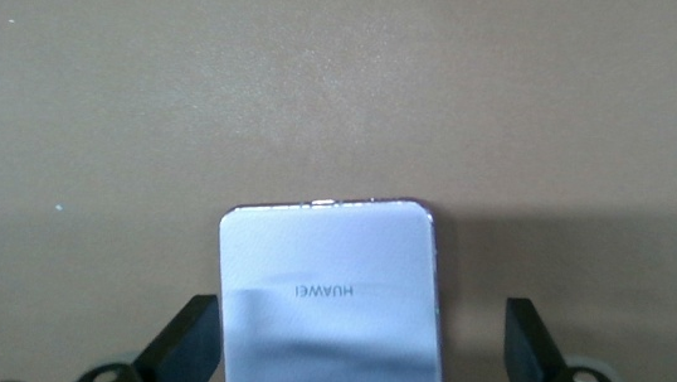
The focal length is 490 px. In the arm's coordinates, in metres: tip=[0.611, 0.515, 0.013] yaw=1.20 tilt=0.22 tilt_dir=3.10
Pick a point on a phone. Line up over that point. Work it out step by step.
Phone: at (334, 339)
Going straight down, the gripper lands at: (369, 305)
Offset right in the picture: about -0.013 m
Offset up in the picture: about -0.011 m
Picture right, in the arm's axes = (cos(yaw), sin(yaw)) = (cos(1.20), sin(1.20)) = (0.362, 0.932)
Picture up, in the arm's axes = (-sin(yaw), cos(yaw)) = (-0.932, 0.362)
Move = offset right * picture right + offset up * picture up = -0.013 * (0.362, 0.932) + (-0.011) * (-0.932, 0.362) = (0.006, -0.016) m
Target = tip + move = (0.611, 0.515) + (0.006, -0.016) = (0.617, 0.499) m
Length of the move = sqrt(0.006^2 + (-0.016)^2) = 0.017 m
Lined up to begin with (within 0.02 m)? 0.017 < 0.02, so yes
